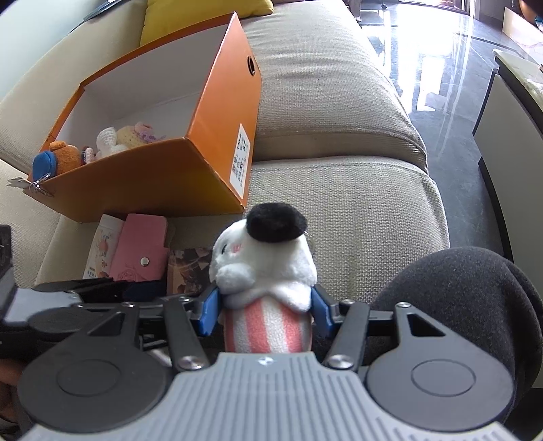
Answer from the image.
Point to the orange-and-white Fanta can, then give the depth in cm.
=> This photo doesn't show any orange-and-white Fanta can.
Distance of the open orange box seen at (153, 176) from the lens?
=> About 19.2 cm.
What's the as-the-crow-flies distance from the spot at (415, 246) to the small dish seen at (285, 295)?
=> The camera can't see the small dish from here.
